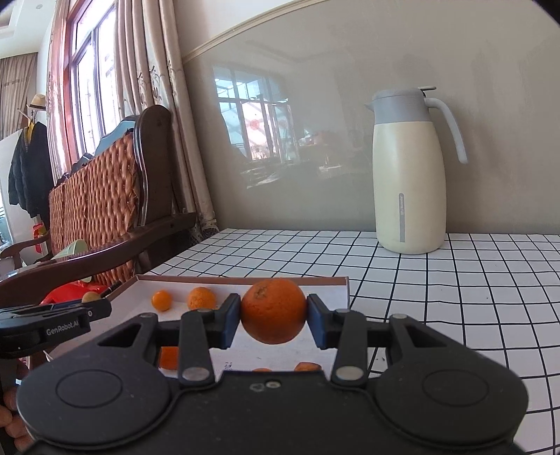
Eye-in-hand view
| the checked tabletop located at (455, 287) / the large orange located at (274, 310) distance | 11.6 in |
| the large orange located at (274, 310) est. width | 1.2 in |
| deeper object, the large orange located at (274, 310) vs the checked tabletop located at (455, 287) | the checked tabletop |
